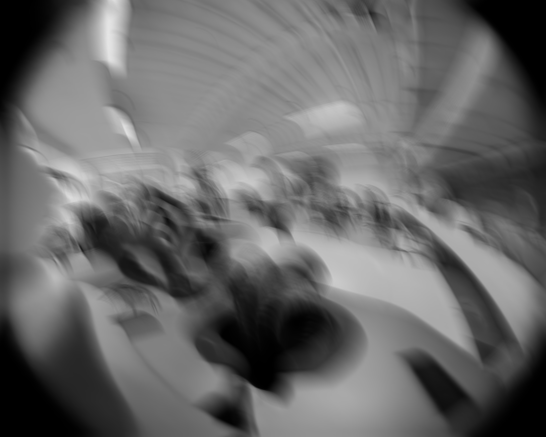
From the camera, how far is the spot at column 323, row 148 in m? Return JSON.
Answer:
{"estimate_m": 4.58}
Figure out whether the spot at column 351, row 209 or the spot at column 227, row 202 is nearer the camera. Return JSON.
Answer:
{"estimate": "spot at column 351, row 209"}
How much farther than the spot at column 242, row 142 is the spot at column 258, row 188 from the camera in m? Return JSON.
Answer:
{"estimate_m": 1.60}
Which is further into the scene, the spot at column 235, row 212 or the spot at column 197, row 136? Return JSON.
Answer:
{"estimate": "spot at column 235, row 212"}
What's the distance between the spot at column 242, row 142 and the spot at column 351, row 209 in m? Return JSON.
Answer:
{"estimate_m": 4.49}
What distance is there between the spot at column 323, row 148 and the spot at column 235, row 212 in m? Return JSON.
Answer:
{"estimate_m": 4.69}
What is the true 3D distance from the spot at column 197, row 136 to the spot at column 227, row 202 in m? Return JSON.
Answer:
{"estimate_m": 3.42}
